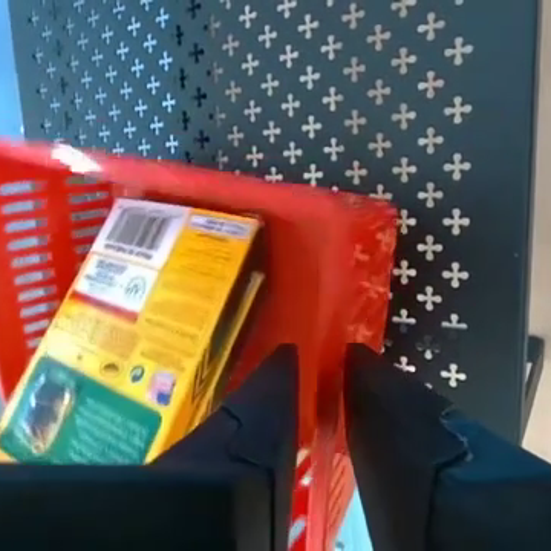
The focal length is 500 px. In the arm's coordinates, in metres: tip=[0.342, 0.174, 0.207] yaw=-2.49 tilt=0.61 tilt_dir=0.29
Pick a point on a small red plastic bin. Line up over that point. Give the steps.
Small red plastic bin: at (34, 205)
Spot straight below the gripper: (405, 317)
Error right in the picture ~ -0.126 m
Error up in the picture ~ 0.036 m
Picture right, in the arm's axes = (cos(yaw), sin(yaw)) = (cos(-2.49), sin(-2.49)) = (-0.795, -0.606)
Picture up, in the arm's axes = (-sin(yaw), cos(yaw)) = (0.606, -0.795)
Move = error right * picture right + error up * picture up = -0.126 * (-0.795, -0.606) + 0.036 * (0.606, -0.795) = (0.122, 0.048) m
Goal = tip + move = (0.342, 0.174) + (0.122, 0.048) = (0.464, 0.222) m
Length of the move = sqrt(0.122**2 + 0.048**2) = 0.131 m
Lined up before moving (within 0.02 m)? 0.131 >= 0.02, so no
